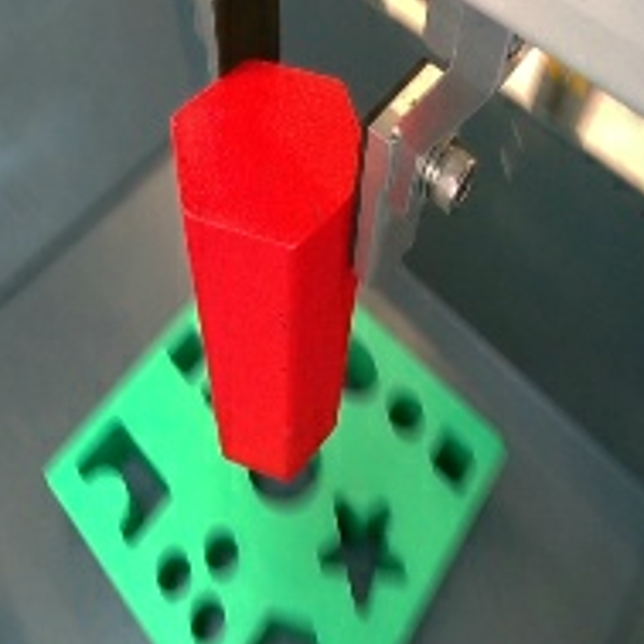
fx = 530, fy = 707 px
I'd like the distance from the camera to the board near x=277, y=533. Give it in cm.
34.6
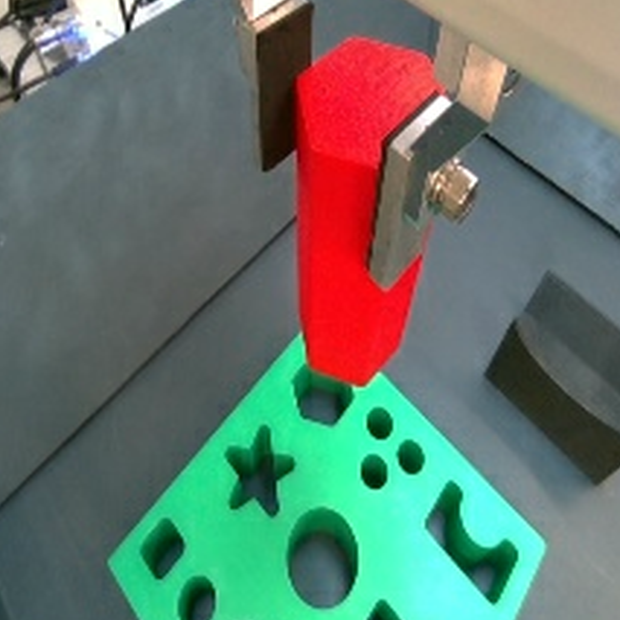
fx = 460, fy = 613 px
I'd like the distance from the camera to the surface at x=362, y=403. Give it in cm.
38.2
